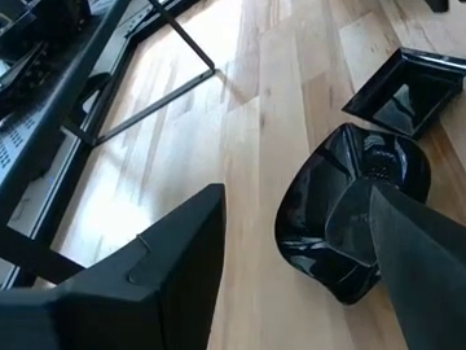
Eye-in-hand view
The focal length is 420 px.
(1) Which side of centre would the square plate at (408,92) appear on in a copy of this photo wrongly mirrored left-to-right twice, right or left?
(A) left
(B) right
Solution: B
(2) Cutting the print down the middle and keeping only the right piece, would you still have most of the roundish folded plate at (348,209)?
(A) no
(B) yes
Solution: B
